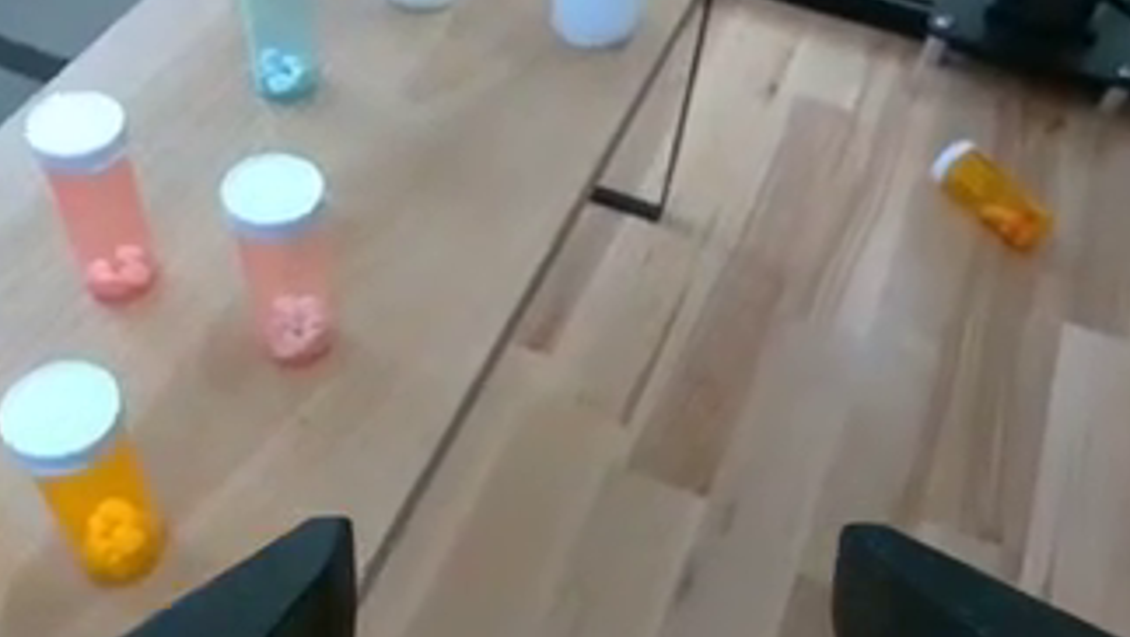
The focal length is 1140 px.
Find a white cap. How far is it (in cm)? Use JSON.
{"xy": [61, 407], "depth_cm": 25.0}
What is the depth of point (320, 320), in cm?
33.3
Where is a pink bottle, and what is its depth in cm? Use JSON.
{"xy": [75, 124], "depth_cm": 30.7}
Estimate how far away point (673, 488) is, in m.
0.491
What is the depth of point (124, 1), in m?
2.133
